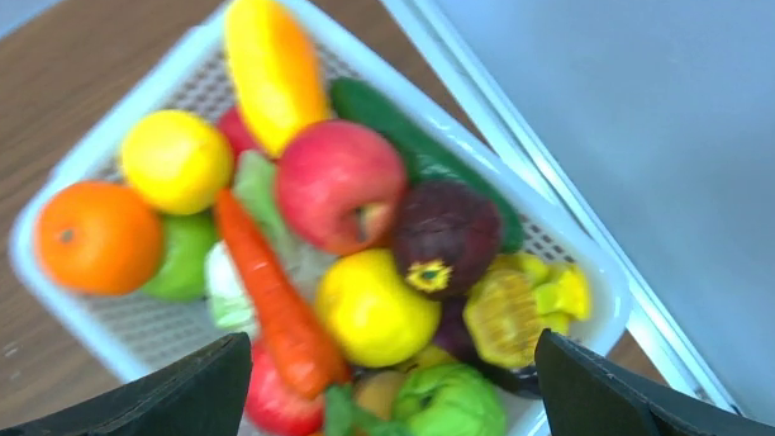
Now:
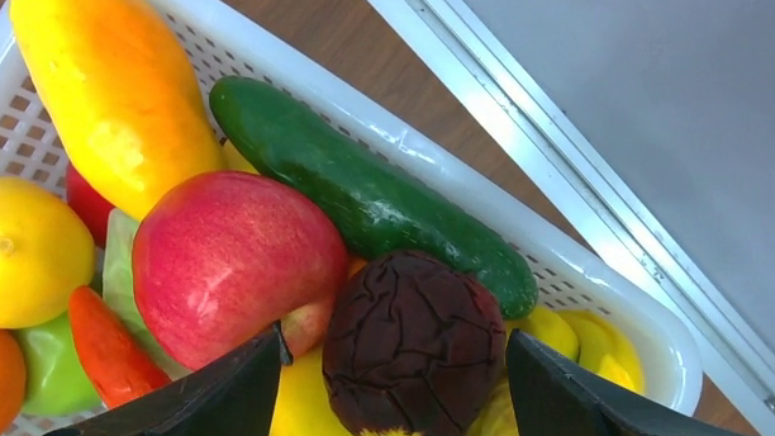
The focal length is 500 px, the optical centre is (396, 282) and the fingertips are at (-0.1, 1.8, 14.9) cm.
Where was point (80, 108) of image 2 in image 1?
[257, 72]
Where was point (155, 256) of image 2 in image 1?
[292, 159]
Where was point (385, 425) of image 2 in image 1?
[430, 257]
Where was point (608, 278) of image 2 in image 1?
[573, 234]
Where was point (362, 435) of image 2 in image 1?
[412, 270]
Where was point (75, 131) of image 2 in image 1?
[250, 85]
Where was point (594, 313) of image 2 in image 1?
[561, 263]
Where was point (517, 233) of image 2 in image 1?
[515, 197]
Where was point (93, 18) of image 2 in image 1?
[274, 26]
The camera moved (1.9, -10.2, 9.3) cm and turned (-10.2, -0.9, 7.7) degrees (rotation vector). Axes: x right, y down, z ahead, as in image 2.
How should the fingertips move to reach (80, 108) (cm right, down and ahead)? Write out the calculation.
In image 1: (257, 72)
Lens distortion: small
With the camera's turn undone = (257, 72) rotated by (10.2, 0.9, -7.7) degrees = (217, -18)
Shift in x = 217 − 80 = 137 px
Pixels from centre = 217 − 396 = -179 px
Depth = (focal length × move right − pixels from centre × move ahead) / shift = (500 × 1.9 − (-179) × 9.3) / 137 = (950 − (-1664.7)) / 137 = 2614.7 / 137 = 19.1 cm
Right of the camera ≈ -12.3 cm
Down from the camera ≈ -6.8 cm
From the fingertips = (right, down, depth) − fingertips = (-12.3, -6.8, 19.1) − (-0.1, 1.8, 14.9) = (-12.2, -8.6, 4.2) cm
If I closed now, would that point be between the fingertips? no
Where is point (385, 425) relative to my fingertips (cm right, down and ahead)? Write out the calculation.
In image 1: (430, 257)
Lens distortion: small
With the camera's turn undone = (430, 257) rotated by (10.2, 0.9, -7.7) degrees = (429, 161)
Shift in y = 161 − 425 = -264 px
Pixels from centre = 161 − 282 = -121 px
Depth = (focal length × move down − pixels from centre × move ahead) / shift = (500 × (-10.2) − (-121) × 9.3) / (-264) = (-5100 − (-1125.3)) / (-264) = -3974.7 / (-264) = 15.1 cm
Right of the camera = (x − centre x) × depth / focal length = (385 − 396) × 15.1 / 500 = -0.3 cm
Down from the camera = (y − centre y) × depth / focal length = (425 − 282) × 15.1 / 500 = 4.3 cm
From the fingertips = (right, down, depth) − fingertips = (-0.3, 4.3, 15.1) − (-0.1, 1.8, 14.9) = (-0.2, 2.5, 0.2) cm
If I closed now, would that point be between the fingertips? maybe
